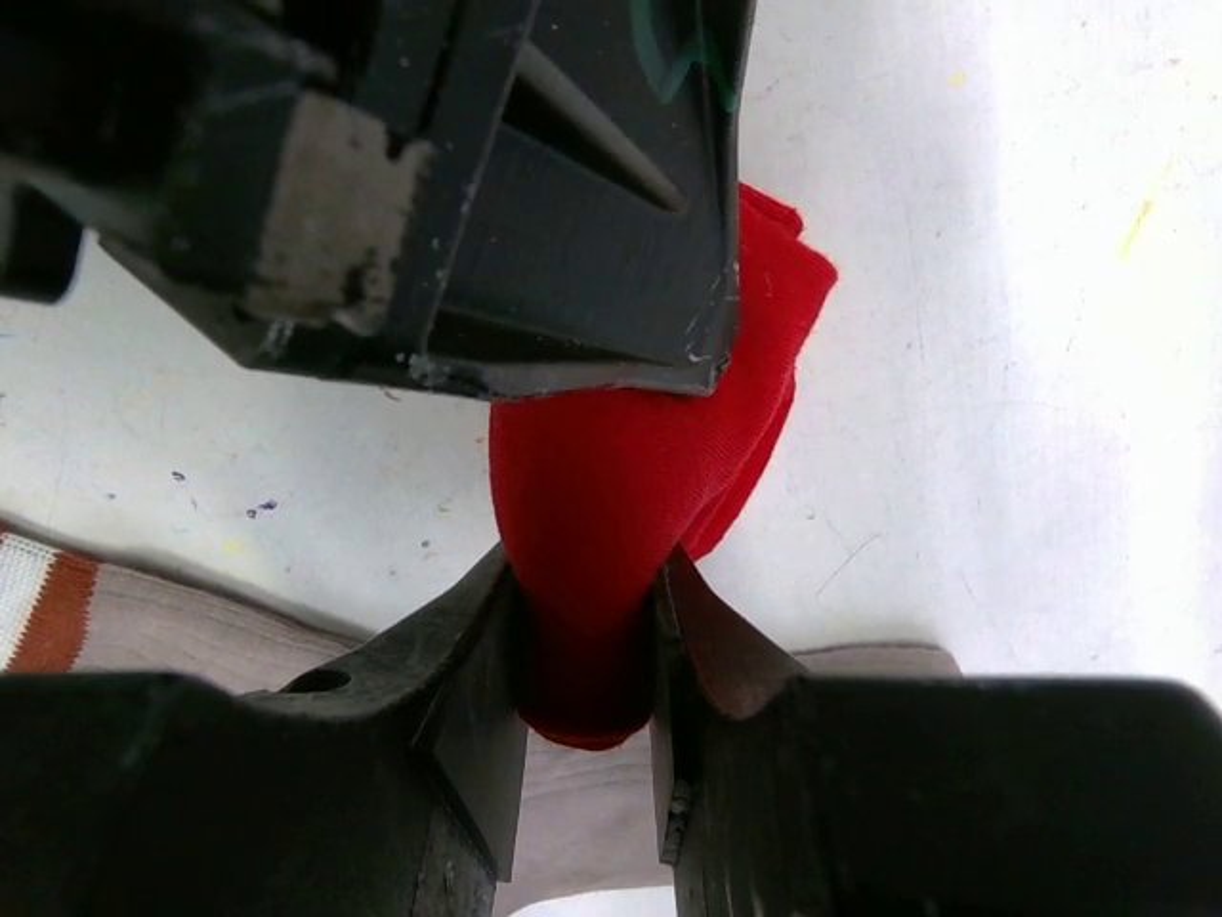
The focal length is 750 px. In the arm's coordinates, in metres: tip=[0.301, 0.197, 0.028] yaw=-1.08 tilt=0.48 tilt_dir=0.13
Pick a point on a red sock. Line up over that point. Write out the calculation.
Red sock: at (631, 461)
Spot straight below the gripper: (599, 548)
Gap right in the image: about 0.001 m
Gap up in the image: about 0.031 m
Image right, in the arm's axes = (cos(yaw), sin(yaw)) = (cos(-1.08), sin(-1.08)) = (0.471, -0.882)
Image up, in the arm's axes = (-sin(yaw), cos(yaw)) = (0.882, 0.471)
Move = gap right * image right + gap up * image up = 0.001 * (0.471, -0.882) + 0.031 * (0.882, 0.471) = (0.028, 0.014) m
Goal = tip + move = (0.301, 0.197) + (0.028, 0.014) = (0.329, 0.211) m
Distance to move = sqrt(0.028^2 + 0.014^2) = 0.031 m
Lined up to begin with (within 0.02 m)? 0.031 >= 0.02, so no
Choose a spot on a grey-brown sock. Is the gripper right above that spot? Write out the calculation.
Grey-brown sock: at (174, 619)
Spot straight below the gripper: (599, 548)
Gap right in the image: about -0.085 m
Gap up in the image: about -0.013 m
Image right, in the arm's axes = (cos(yaw), sin(yaw)) = (cos(-1.08), sin(-1.08)) = (0.471, -0.882)
Image up, in the arm's axes = (-sin(yaw), cos(yaw)) = (0.882, 0.471)
Move = gap right * image right + gap up * image up = -0.085 * (0.471, -0.882) + (-0.013) * (0.882, 0.471) = (-0.052, 0.069) m
Goal = tip + move = (0.301, 0.197) + (-0.052, 0.069) = (0.249, 0.266) m
Distance to move = sqrt((-0.052)^2 + 0.069^2) = 0.086 m
Lined up (within 0.02 m)? 0.086 >= 0.02, so no
